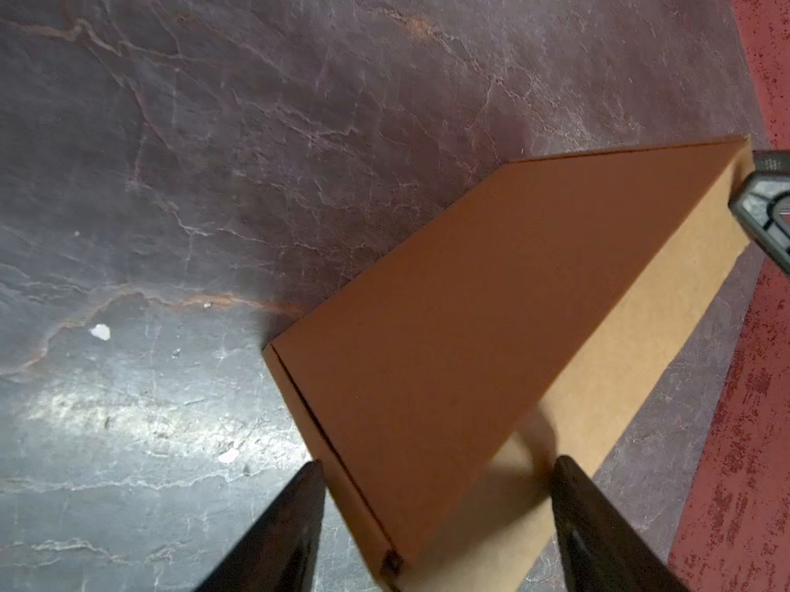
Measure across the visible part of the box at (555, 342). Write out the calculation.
True size ≈ 17.0 cm
Opposite edges: (339, 506), (728, 211)
Size in pixels = √((728 - 339)² + (506 - 211)²) = 488 px
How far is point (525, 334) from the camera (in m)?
0.11
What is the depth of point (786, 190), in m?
0.13
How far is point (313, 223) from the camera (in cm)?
19.0
